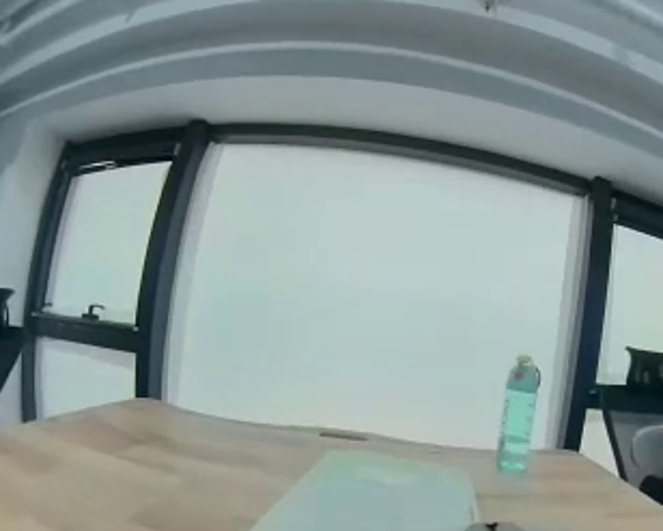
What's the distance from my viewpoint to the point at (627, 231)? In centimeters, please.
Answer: Approximately 96.4 cm.
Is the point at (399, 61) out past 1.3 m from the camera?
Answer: No.
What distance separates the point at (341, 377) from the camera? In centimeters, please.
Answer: Approximately 114.9 cm.
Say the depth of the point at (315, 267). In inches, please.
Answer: Approximately 49.8 in.
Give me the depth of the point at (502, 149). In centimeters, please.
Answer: Approximately 111.0 cm.
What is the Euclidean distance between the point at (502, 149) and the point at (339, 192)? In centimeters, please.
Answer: Approximately 63.0 cm.
